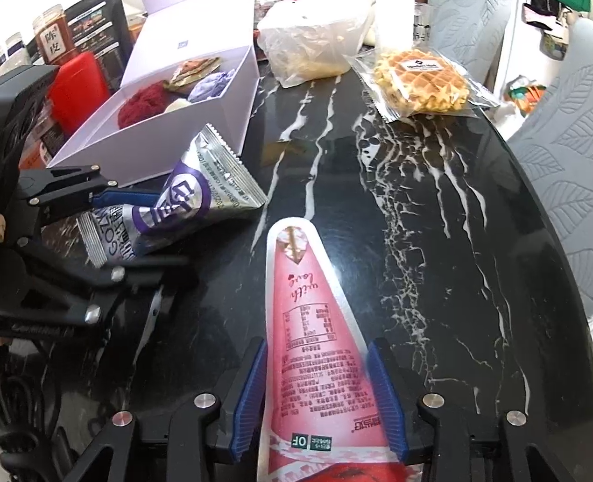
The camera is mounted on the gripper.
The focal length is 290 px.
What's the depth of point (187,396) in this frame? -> Around 120 mm.
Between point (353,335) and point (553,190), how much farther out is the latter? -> Looks like 190 mm.
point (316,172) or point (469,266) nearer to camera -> Point (469,266) is nearer.
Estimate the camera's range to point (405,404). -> Point (405,404) sits about 70 mm away.
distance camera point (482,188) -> Looks like 178 mm.
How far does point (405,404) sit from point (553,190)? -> About 460 mm.
